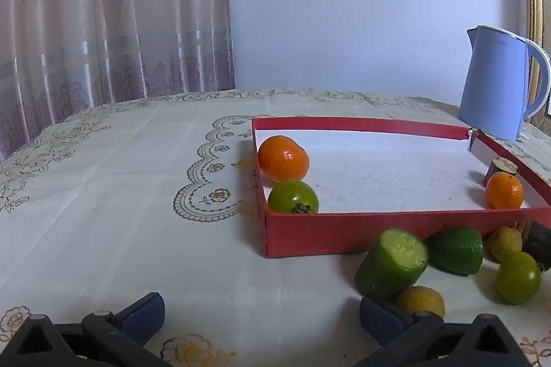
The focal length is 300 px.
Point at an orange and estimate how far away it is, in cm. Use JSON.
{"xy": [283, 159], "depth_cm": 23.2}
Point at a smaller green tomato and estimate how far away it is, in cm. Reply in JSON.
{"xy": [292, 196], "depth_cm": 18.5}
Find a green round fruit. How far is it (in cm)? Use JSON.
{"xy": [513, 291], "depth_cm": 13.3}
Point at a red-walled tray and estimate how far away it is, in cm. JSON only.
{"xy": [378, 175], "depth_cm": 27.1}
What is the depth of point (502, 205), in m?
0.21
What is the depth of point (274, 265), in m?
0.18
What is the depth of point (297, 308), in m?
0.15
